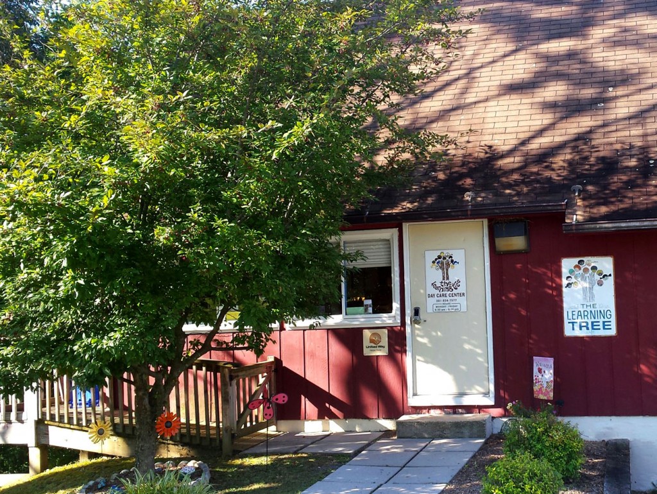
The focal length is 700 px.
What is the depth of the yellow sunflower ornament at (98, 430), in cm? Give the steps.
Edges: (88, 432), (113, 432)
Physical size ≈ 25.3 cm
Size in pixels = 113 - 88 = 25 px
Depth = focal length × physical size / size in pixels = 700 × 25.3 / 25 = 708.4 cm
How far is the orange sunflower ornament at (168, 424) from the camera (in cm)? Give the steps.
Edges: (168, 411), (168, 438)
Physical size ≈ 27.6 cm
Size in pixels = 438 - 411 = 27 px
Depth = focal length × physical size / size in pixels = 700 × 27.6 / 27 = 715.6 cm
